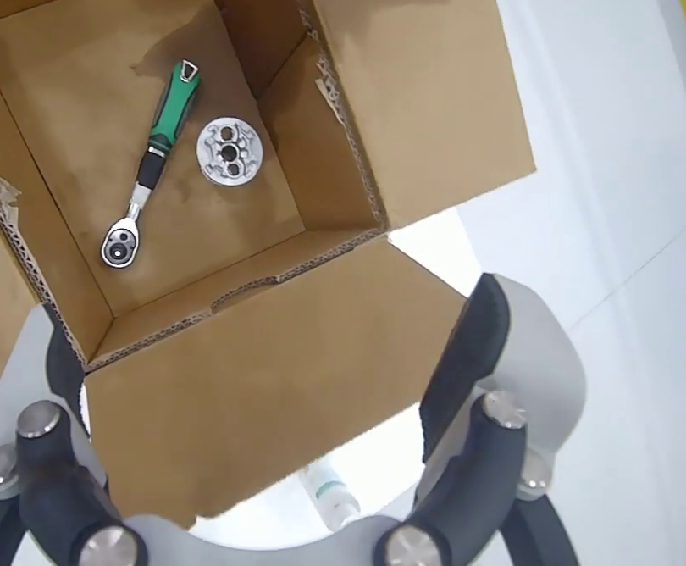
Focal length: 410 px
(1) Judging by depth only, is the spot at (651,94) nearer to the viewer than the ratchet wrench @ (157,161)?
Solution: no
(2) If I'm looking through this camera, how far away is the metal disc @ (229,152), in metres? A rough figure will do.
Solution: I'd estimate 0.35 metres.
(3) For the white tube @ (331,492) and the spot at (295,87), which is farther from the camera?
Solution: The white tube @ (331,492) is deeper.
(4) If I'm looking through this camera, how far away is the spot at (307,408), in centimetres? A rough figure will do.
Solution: The spot at (307,408) sits about 19 centimetres away.
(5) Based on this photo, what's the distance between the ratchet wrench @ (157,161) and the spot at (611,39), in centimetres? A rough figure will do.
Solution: Roughly 175 centimetres.
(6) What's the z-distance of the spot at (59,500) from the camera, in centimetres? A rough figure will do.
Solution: It's 6 centimetres away.
